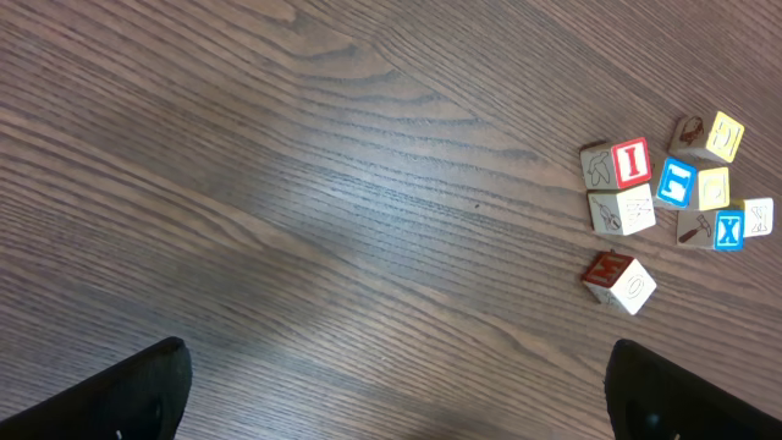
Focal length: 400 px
Measured left/right from the fingertips, the red-lettered block located at (617, 280) sits 15.7 cm to the right.
From the viewpoint of this photo, the red-lettered block located at (617, 280) is 27.4 cm away.
